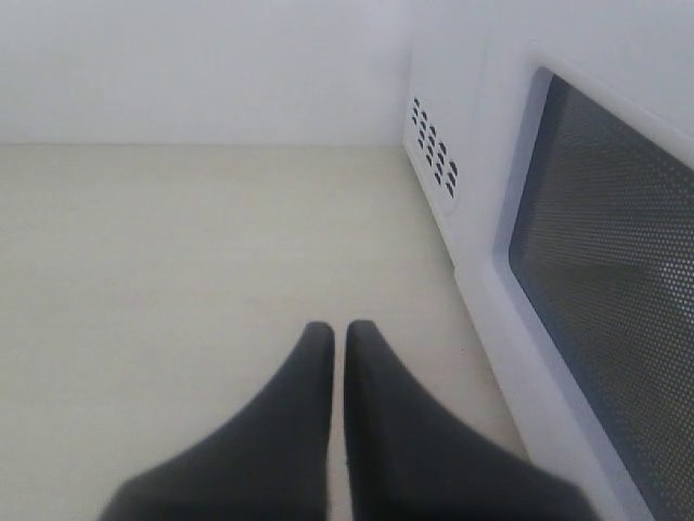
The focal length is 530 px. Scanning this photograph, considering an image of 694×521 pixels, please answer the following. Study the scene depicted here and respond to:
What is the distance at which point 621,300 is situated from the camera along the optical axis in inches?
8.96

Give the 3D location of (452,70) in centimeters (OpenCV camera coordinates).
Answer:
(8.9, -13.7, 44.3)

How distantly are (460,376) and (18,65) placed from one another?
1.823 feet

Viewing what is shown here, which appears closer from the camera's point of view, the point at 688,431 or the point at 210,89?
the point at 688,431

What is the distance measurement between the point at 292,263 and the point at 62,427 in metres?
0.209

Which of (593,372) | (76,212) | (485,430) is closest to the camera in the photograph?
(593,372)

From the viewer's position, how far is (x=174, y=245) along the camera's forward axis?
481 millimetres

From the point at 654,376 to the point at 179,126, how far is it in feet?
1.847

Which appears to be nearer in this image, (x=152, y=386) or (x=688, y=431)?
(x=688, y=431)

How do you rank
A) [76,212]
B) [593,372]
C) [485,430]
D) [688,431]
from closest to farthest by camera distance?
1. [688,431]
2. [593,372]
3. [485,430]
4. [76,212]

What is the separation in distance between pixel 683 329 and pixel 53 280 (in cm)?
43.0

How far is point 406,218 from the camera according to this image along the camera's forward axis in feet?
1.746

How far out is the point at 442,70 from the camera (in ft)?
1.550

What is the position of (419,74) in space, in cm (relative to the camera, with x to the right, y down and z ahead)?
(7.9, -17.3, 57.2)

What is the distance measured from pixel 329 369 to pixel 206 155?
1.922ft

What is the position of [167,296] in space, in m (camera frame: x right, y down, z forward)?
(-0.140, 0.048, 0.422)

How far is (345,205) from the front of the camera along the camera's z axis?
54.9cm

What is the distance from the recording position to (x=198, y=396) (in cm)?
34.1

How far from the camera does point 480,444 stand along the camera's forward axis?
0.224ft

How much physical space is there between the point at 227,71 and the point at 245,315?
1.033ft

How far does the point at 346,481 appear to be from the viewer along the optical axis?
0.978 feet

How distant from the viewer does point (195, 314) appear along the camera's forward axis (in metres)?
0.405

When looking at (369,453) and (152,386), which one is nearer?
(369,453)
